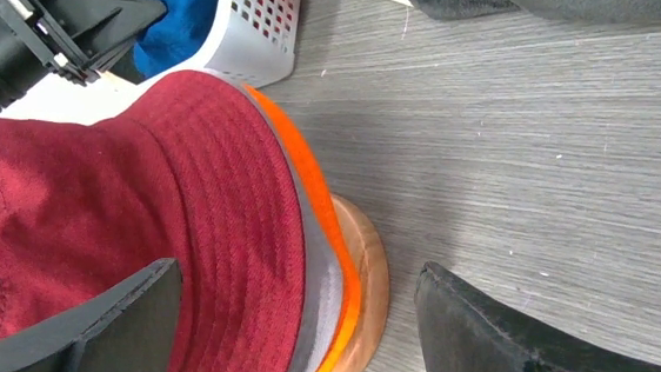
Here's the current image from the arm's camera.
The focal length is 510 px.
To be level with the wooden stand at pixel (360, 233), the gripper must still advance 12.1 cm.
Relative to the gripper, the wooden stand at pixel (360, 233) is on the right.
